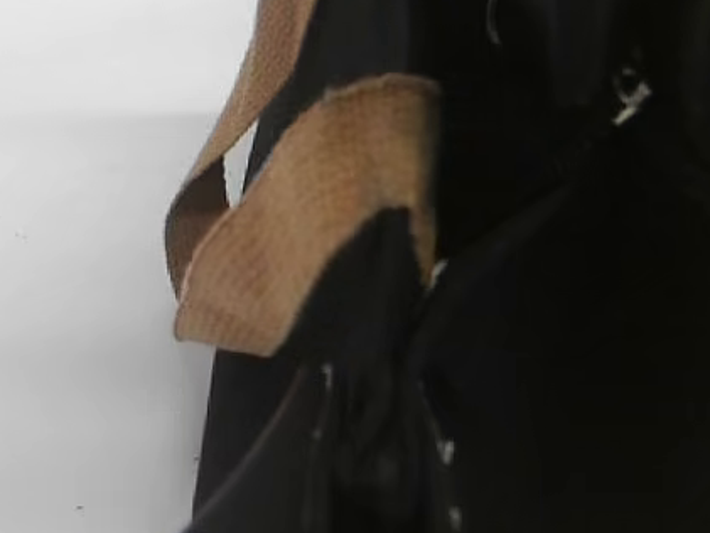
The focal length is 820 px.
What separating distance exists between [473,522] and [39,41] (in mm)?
331

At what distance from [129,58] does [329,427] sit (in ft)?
0.939

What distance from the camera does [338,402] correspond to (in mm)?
104

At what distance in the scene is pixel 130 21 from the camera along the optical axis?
359 mm

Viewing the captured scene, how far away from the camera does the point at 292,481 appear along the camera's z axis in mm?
87

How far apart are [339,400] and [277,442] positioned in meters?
0.012

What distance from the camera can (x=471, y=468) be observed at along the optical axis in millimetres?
90

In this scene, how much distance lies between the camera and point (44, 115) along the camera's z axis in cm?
32.8

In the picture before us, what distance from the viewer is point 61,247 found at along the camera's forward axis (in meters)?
0.292

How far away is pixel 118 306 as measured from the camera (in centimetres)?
27.9

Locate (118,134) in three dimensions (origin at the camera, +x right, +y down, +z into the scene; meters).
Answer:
(-0.093, -0.052, 0.323)

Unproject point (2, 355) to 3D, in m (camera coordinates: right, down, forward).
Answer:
(-0.112, 0.028, 0.269)

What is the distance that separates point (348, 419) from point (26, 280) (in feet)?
0.703

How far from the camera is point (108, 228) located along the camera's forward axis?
11.69 inches

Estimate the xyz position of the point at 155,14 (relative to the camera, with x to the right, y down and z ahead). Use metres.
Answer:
(-0.088, -0.112, 0.361)

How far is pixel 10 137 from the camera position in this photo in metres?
0.321

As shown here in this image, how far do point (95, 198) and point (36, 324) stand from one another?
0.054m

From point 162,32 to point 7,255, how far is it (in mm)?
124
